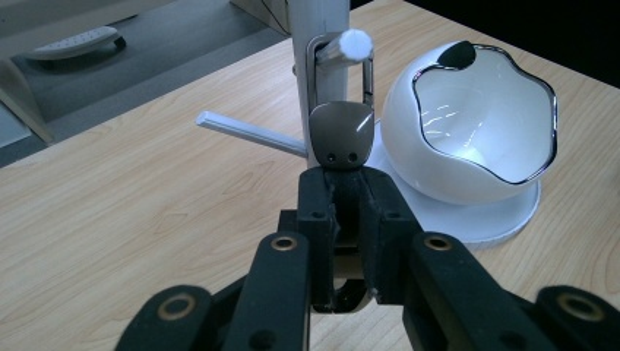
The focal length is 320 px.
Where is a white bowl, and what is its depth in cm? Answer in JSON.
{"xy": [470, 116], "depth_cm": 29.9}
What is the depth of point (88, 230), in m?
0.29
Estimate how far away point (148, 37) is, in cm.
162.0
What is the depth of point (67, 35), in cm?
105.8
